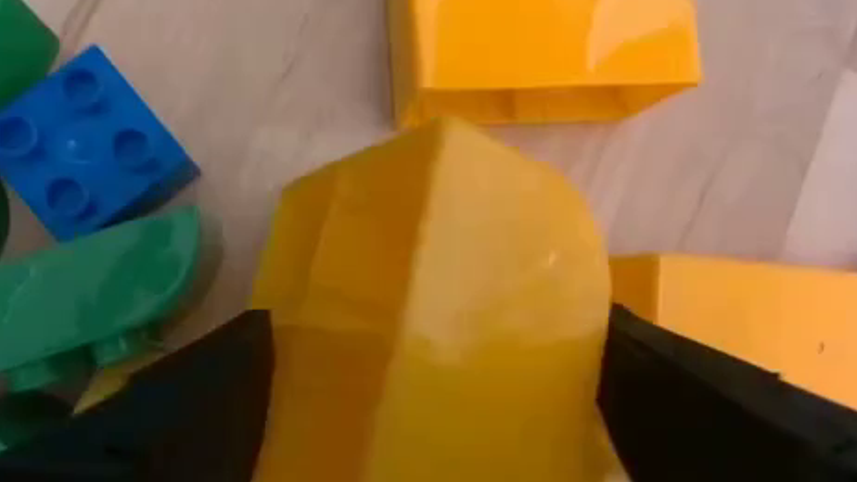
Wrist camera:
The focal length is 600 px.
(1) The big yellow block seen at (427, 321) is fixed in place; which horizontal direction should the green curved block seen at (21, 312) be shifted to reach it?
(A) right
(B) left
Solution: A
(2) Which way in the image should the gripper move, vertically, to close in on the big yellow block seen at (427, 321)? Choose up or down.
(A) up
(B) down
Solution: A
